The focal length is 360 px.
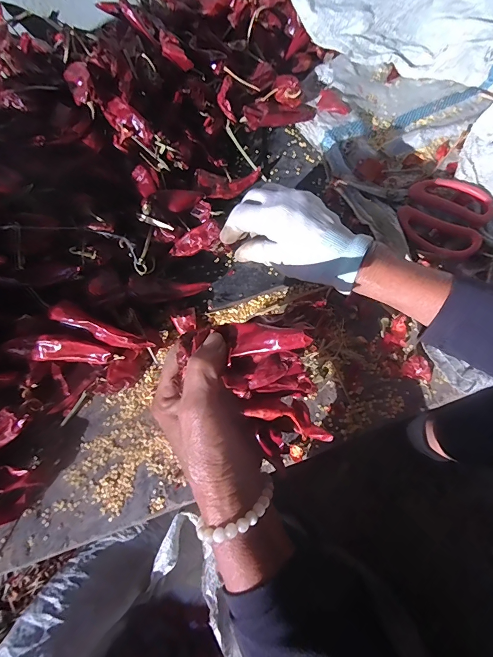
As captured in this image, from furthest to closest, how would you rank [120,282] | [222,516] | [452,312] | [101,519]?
[120,282]
[101,519]
[452,312]
[222,516]

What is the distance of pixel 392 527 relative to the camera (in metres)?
0.678

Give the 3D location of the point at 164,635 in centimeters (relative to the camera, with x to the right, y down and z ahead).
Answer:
(-11.0, 41.2, 47.7)

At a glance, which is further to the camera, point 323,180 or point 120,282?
point 323,180

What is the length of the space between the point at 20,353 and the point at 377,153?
48.6 centimetres

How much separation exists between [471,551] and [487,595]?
0.067m

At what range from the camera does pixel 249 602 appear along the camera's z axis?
222mm

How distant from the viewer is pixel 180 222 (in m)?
0.431

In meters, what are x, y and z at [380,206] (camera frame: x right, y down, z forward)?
(0.164, -0.149, 0.435)

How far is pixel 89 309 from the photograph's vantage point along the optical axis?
366 millimetres

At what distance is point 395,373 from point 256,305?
0.554 ft

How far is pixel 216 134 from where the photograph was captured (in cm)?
48.5

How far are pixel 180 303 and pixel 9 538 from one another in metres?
0.284

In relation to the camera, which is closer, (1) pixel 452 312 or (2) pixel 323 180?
(1) pixel 452 312

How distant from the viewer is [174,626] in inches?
18.65

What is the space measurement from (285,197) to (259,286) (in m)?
0.124

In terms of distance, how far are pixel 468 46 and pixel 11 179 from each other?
606mm

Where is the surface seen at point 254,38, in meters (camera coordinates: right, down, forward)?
(0.012, -0.426, 0.522)

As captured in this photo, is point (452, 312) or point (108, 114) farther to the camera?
point (108, 114)

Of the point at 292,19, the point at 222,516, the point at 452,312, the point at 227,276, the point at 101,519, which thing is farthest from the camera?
the point at 292,19

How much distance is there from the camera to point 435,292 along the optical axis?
29.8cm

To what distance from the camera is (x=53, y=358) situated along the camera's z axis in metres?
0.353

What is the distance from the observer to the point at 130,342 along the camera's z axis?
345 mm
